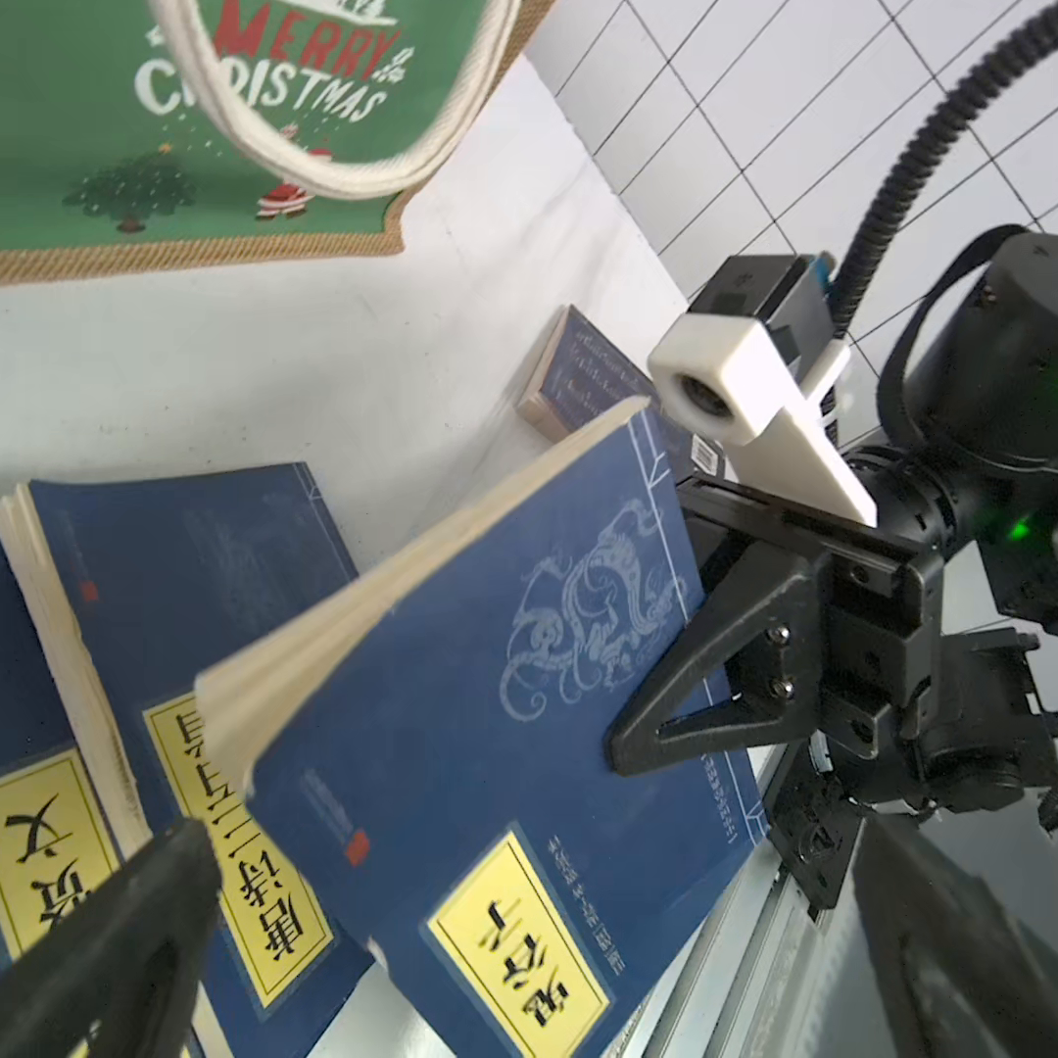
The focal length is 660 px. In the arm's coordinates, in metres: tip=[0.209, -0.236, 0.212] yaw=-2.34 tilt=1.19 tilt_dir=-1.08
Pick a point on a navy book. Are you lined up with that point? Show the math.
Navy book: at (406, 725)
Spot straight below the gripper: (306, 893)
Gap right in the image ≈ 0.010 m
Gap up in the image ≈ 0.031 m
Image right, in the arm's axes = (cos(yaw), sin(yaw)) = (cos(-2.34), sin(-2.34)) = (-0.696, -0.718)
Image up, in the arm's axes = (-sin(yaw), cos(yaw)) = (0.718, -0.696)
Move = gap right × image right + gap up × image up = 0.010 × (-0.696, -0.718) + 0.031 × (0.718, -0.696) = (0.015, -0.029) m
Goal = tip + move = (0.209, -0.236) + (0.015, -0.029) = (0.224, -0.265) m
Length of the move = √(0.015² + (-0.029)²) = 0.033 m
Lined up (within 0.02 m)? 0.033 ≥ 0.02, so no
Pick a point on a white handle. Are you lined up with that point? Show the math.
White handle: at (393, 178)
Spot straight below the gripper: (306, 893)
Gap right in the image ≈ -0.014 m (measured in the arm's xy plane; from this camera angle, the point appears right of the landing spot)
Gap up in the image ≈ 0.227 m
Image right, in the arm's axes = (cos(yaw), sin(yaw)) = (cos(-2.34), sin(-2.34)) = (-0.696, -0.718)
Image up, in the arm's axes = (-sin(yaw), cos(yaw)) = (0.718, -0.696)
Move = gap right × image right + gap up × image up = -0.014 × (-0.696, -0.718) + 0.227 × (0.718, -0.696) = (0.173, -0.148) m
Goal = tip + move = (0.209, -0.236) + (0.173, -0.148) = (0.382, -0.384) m
Length of the move = √(0.173² + (-0.148)²) = 0.228 m
Lined up (within 0.02 m)? 0.228 ≥ 0.02, so no
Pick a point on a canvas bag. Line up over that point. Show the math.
Canvas bag: at (26, 141)
Spot straight below the gripper: (306, 893)
Gap right in the image ≈ -0.129 m
Gap up in the image ≈ 0.217 m
Image right, in the arm's axes = (cos(yaw), sin(yaw)) = (cos(-2.34), sin(-2.34)) = (-0.696, -0.718)
Image up, in the arm's axes = (-sin(yaw), cos(yaw)) = (0.718, -0.696)
Move = gap right × image right + gap up × image up = -0.129 × (-0.696, -0.718) + 0.217 × (0.718, -0.696) = (0.246, -0.058) m
Goal = tip + move = (0.209, -0.236) + (0.246, -0.058) = (0.455, -0.294) m
Length of the move = √(0.246² + (-0.058)²) = 0.253 m
Lined up to begin with (within 0.02 m)? 0.253 ≥ 0.02, so no
